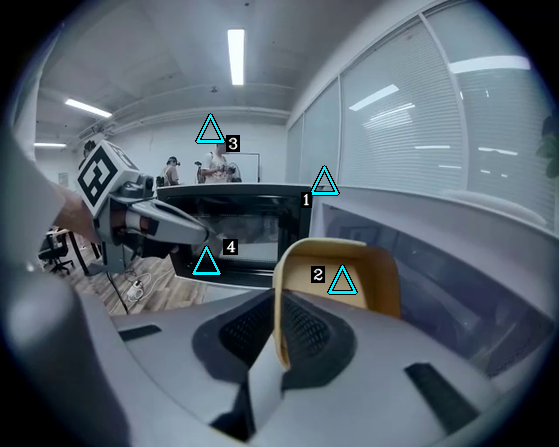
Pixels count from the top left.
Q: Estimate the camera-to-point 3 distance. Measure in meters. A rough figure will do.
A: 2.6 m
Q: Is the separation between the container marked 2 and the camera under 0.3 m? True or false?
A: true
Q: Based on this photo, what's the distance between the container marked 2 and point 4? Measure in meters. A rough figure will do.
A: 0.3 m
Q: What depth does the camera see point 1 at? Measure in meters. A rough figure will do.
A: 1.5 m
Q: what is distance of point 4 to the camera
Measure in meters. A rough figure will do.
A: 0.3 m
